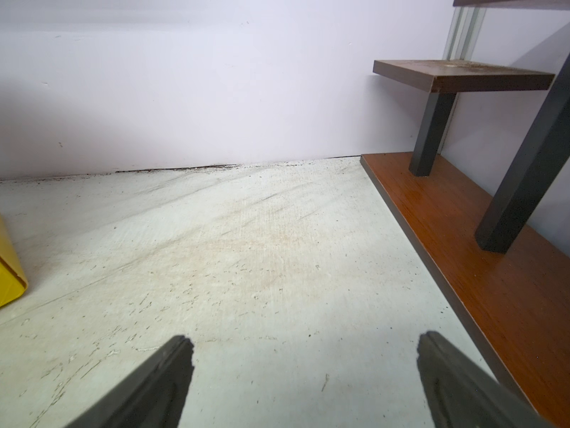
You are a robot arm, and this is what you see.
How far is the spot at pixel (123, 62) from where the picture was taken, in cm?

36.4 cm

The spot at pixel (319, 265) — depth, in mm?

270 mm

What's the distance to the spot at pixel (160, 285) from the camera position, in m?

0.262 m

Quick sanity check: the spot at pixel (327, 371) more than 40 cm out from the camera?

no

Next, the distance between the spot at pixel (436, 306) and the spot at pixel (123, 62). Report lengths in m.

0.499 m

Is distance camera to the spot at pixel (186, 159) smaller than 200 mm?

no

